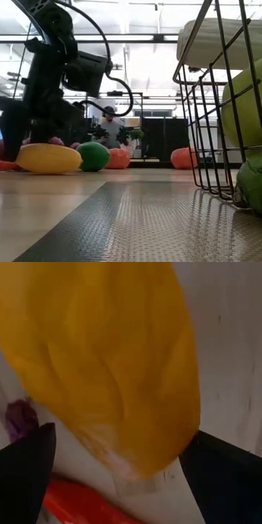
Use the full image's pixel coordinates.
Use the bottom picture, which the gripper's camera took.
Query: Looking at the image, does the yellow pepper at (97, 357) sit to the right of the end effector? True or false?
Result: False
